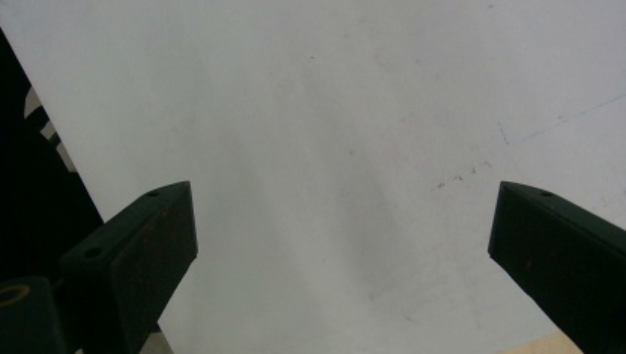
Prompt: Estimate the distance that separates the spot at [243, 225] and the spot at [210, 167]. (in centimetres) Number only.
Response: 4.2

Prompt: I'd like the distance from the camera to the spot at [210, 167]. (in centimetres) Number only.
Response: 20.3

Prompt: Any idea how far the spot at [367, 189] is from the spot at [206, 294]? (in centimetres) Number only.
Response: 12.5

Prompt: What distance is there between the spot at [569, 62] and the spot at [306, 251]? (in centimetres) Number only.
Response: 18.8

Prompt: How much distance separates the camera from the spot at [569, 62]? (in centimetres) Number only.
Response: 18.3

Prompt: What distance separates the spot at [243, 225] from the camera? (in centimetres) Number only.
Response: 20.6

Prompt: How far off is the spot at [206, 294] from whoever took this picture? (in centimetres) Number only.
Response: 21.3

